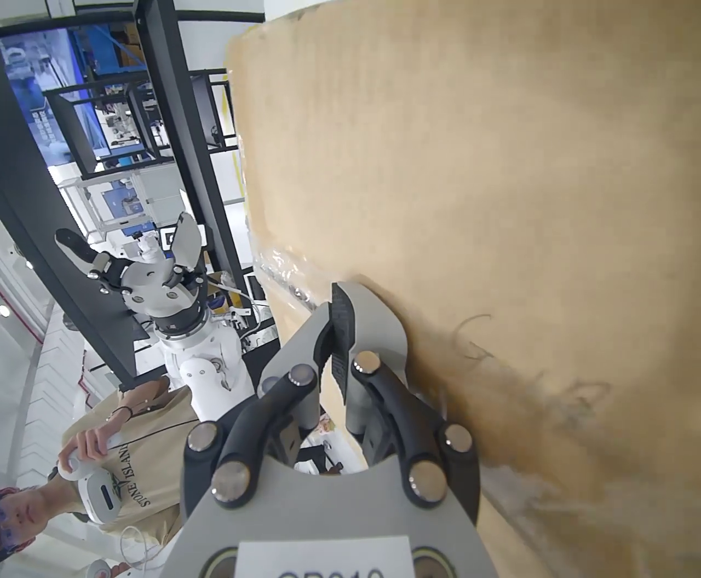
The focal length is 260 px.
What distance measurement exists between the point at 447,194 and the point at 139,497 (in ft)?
3.47

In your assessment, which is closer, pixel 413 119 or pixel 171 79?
pixel 413 119

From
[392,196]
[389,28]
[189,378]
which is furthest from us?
[189,378]

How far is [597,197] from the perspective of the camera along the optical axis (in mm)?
40

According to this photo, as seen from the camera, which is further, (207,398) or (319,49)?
(207,398)

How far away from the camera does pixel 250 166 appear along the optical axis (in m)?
0.16

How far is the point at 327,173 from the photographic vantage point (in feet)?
0.32

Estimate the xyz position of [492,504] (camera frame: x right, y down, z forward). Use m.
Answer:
(0.053, 0.079, 0.086)

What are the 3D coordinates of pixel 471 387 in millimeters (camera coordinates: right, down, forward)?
(39, 32, 78)

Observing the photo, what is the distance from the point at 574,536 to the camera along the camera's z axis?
0.06 metres

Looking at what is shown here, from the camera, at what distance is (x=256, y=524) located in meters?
0.05

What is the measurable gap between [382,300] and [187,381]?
1.339 feet

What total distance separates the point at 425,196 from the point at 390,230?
18mm

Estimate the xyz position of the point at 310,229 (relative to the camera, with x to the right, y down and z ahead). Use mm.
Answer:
(-15, -24, 126)

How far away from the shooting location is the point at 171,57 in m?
0.43

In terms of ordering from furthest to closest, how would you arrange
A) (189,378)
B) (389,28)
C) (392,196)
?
(189,378), (392,196), (389,28)

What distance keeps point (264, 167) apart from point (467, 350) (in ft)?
0.43

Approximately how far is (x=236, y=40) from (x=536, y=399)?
17.4cm

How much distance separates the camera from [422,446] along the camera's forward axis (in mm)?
61

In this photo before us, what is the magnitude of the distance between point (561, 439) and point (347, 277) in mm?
84

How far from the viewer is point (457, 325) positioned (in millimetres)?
75

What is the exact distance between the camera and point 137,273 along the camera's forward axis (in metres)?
0.29

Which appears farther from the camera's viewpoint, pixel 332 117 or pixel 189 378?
pixel 189 378
